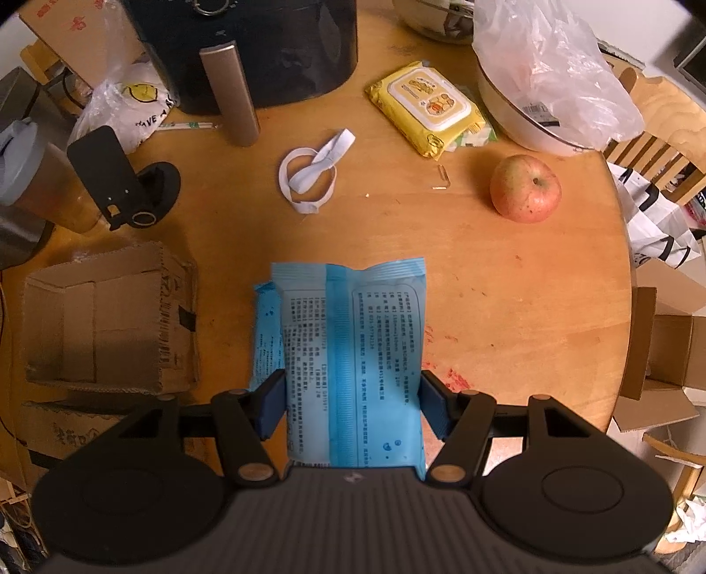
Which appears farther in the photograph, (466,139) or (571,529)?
(466,139)

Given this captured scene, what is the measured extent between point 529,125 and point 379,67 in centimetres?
22.5

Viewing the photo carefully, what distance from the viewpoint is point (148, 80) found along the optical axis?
1.026 feet

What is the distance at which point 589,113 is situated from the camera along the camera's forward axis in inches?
7.66

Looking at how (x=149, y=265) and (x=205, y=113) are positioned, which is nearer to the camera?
(x=149, y=265)

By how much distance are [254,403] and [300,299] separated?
0.053 meters

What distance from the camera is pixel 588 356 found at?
0.315 metres

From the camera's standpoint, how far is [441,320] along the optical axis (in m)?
0.321

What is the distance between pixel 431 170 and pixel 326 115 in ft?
0.477

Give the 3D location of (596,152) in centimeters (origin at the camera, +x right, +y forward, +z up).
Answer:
(38.1, 36.2, 22.8)

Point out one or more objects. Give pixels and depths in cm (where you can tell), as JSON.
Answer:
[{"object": "apple", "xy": [525, 188], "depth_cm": 27.4}, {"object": "white elastic band", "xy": [313, 171]}, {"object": "blue tissue pack", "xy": [353, 353], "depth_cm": 13.1}, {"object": "yellow wipes pack", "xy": [429, 106], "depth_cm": 31.1}, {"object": "air fryer", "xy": [264, 48], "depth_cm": 25.3}]

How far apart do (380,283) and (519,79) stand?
282 mm

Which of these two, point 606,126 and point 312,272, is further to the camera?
point 606,126

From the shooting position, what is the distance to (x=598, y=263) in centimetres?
33.3

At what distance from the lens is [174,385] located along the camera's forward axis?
0.829 ft

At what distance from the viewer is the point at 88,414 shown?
0.218m

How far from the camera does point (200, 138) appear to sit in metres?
0.353

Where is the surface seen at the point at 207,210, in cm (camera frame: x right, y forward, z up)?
(-16.1, 33.8, 10.0)
